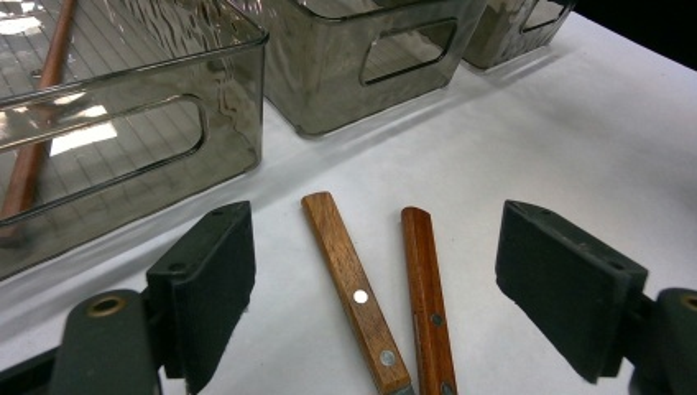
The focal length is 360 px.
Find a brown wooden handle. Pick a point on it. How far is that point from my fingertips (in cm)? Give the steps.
Where the fingertips would meet: at (380, 218), depth ≈ 11.2 cm
Brown wooden handle: at (434, 357), depth ≈ 14.1 cm
Forward = object depth − fingertip depth = 14.1 − 11.2 = 2.9 cm
Right of the fingertips ≈ 2.4 cm
Down from the fingertips ≈ 5.8 cm
Straight-line distance = √(forward² + right² + down²) = √(2.9² + 2.4² + 5.8²) = 6.9 cm
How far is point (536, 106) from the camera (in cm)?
30.3
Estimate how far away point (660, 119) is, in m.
0.33
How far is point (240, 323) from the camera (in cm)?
14.7
